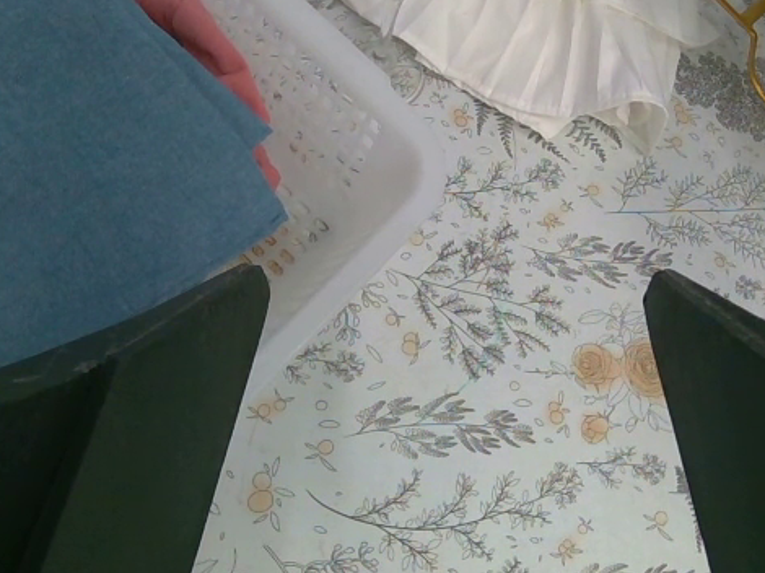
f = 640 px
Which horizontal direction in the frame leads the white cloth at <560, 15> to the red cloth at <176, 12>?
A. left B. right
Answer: A
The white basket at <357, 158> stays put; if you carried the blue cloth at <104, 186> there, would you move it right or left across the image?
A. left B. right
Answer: B
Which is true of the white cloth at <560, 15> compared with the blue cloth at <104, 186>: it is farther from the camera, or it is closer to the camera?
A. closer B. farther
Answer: B
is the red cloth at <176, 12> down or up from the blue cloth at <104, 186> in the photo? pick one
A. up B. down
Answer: A
